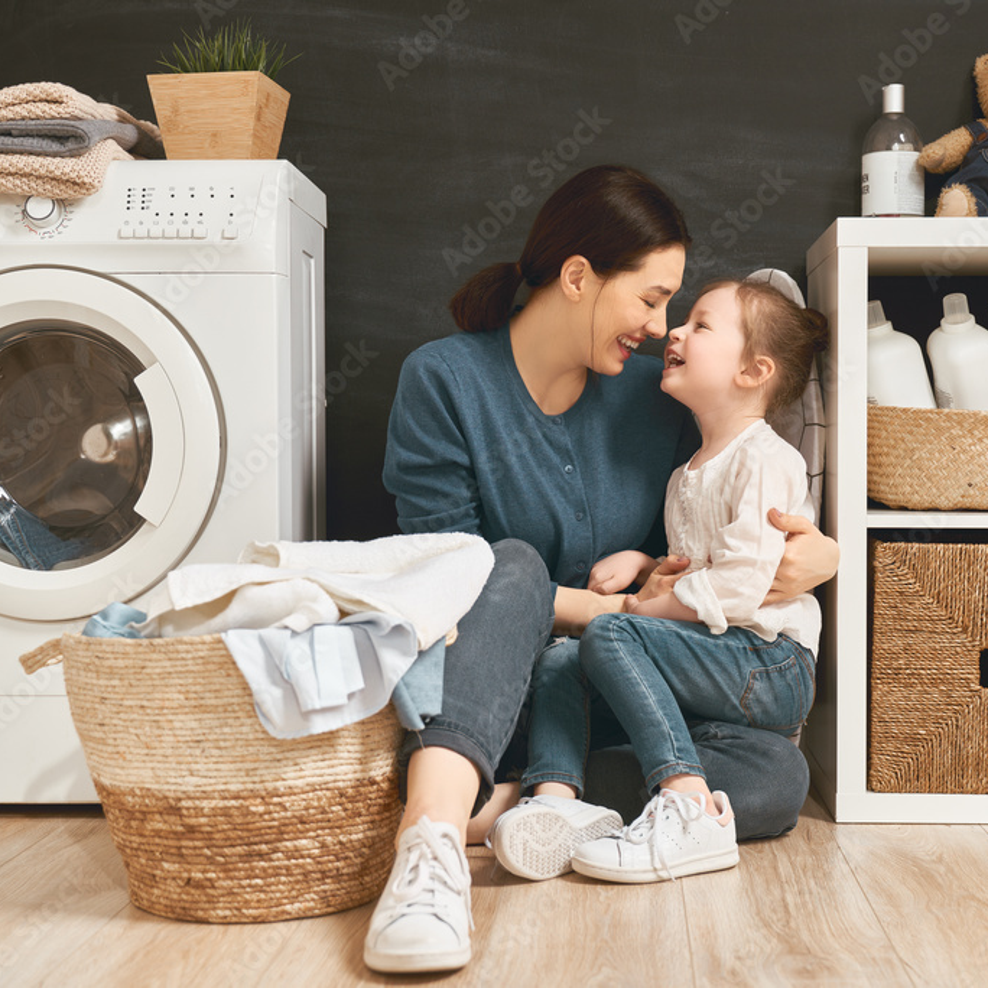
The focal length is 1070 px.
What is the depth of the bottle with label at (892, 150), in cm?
175.7
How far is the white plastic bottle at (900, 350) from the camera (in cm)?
157.8
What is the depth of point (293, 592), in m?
1.149
